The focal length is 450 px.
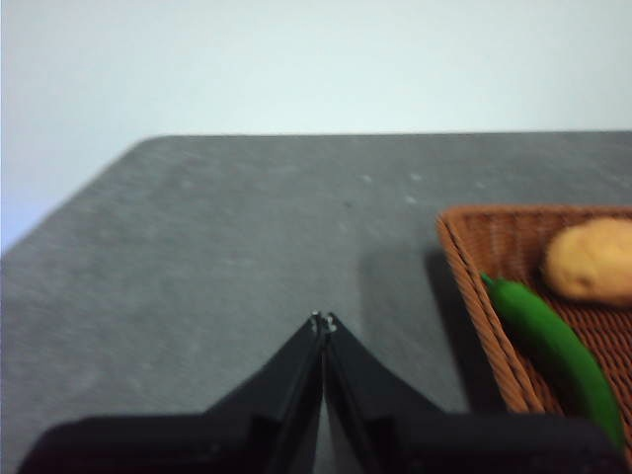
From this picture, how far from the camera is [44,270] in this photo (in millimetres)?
408

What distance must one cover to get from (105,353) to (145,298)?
62 mm

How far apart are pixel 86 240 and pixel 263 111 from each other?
0.388m

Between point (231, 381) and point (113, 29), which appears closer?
point (231, 381)

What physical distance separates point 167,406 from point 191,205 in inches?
11.41

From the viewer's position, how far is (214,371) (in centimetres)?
30.1

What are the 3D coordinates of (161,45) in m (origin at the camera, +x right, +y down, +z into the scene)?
(-0.250, -0.296, 0.695)

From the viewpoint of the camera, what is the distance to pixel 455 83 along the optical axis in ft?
2.397

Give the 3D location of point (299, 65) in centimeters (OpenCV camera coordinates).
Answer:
(-3.8, -27.3, 71.2)

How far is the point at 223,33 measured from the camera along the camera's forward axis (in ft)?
2.256

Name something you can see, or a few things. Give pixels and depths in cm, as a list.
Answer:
- yellow-brown potato (591, 261): 31.3 cm
- brown wicker basket (475, 285): 28.1 cm
- green cucumber (554, 346): 26.8 cm

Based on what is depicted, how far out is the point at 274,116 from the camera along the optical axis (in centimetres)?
75.2

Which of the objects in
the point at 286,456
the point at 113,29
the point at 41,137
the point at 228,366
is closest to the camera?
the point at 286,456

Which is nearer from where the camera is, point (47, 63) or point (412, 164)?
point (412, 164)

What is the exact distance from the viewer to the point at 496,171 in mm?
610

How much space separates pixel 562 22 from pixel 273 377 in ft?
2.584

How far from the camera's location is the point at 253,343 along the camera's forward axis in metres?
0.324

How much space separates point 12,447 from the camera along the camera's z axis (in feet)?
0.822
